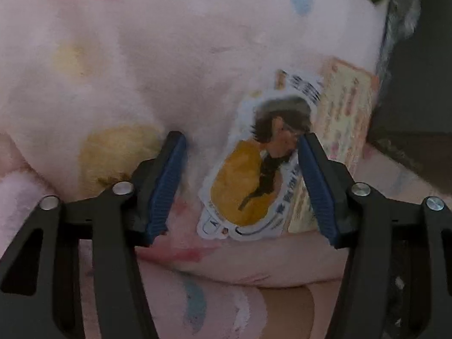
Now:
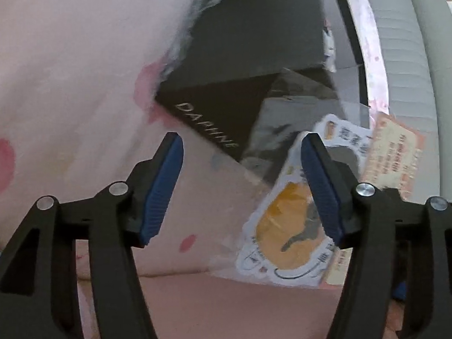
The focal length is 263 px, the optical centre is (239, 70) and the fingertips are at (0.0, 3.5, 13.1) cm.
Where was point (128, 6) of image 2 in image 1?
[333, 62]
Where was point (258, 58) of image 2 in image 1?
out of view
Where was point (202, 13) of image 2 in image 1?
[396, 44]
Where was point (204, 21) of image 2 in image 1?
[401, 56]
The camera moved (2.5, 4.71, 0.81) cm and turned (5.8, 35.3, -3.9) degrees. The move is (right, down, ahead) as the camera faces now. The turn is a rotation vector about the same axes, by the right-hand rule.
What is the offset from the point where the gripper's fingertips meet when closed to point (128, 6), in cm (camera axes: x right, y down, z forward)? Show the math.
In image 1: (333, 62)
Lens distortion: significant, but it mostly cancels in the depth
Without the rotation = (333, 62) rotated by (-5.8, -35.3, 3.9) degrees = (165, 90)
Shift in y = 90 − 6 = 84 px
Pixels from centre = 90 − 70 = 20 px
Depth = (focal length × move down − pixels from centre × move ahead) ÷ shift = (263 × 4.71 − 20 × 0.81) ÷ 84 = (1238.73 − 16.2) ÷ 84 = 1222.53 ÷ 84 = 14.6 cm
Right of the camera ≈ -6.7 cm
Down from the camera ≈ -3.9 cm
From the fingertips = (right, down, depth) − fingertips = (-6.7, -3.9, 14.6) − (0.0, 3.5, 13.1) = (-6.7, -7.4, 1.5) cm
Would closing now pinch that exact spot? no
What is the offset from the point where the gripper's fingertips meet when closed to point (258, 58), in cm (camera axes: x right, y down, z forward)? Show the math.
In image 1: out of view, so can't triangulate
Estimated depth ≈ 13.6 cm
Right of the camera = (x − centre x) × depth ÷ focal length = (258 − 239) × 13.6 ÷ 263 = 1.0 cm
Down from the camera = (y − centre y) × depth ÷ focal length = (58 − 70) × 13.6 ÷ 263 = -0.6 cm
From the fingertips = (right, down, depth) − fingertips = (1.0, -0.6, 13.6) − (0.0, 3.5, 13.1) = (1.0, -4.1, 0.5) cm
Would closing now pinch that exact spot? no
